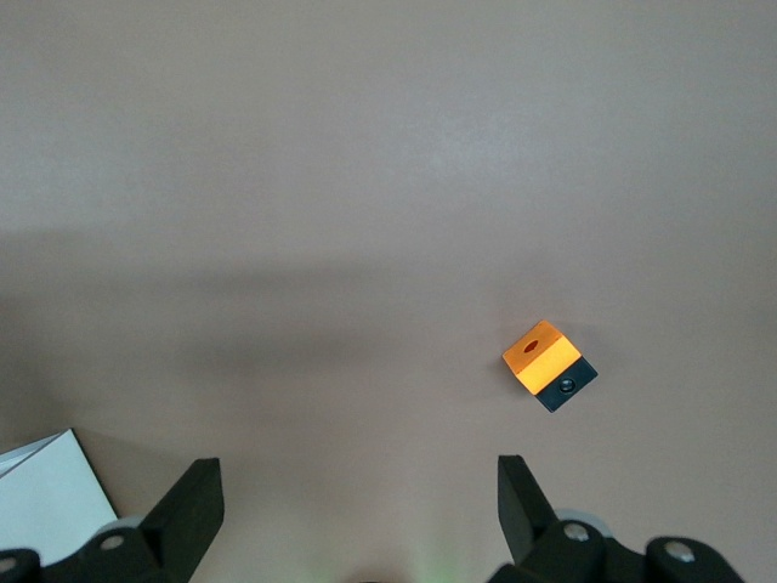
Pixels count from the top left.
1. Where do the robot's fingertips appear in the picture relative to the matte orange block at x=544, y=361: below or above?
Below.
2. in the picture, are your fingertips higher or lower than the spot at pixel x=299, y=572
Higher.
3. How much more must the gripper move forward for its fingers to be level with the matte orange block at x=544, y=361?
36.1 centimetres.
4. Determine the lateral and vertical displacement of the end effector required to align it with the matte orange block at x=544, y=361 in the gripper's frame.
18.8 centimetres to the right, 6.0 centimetres down.
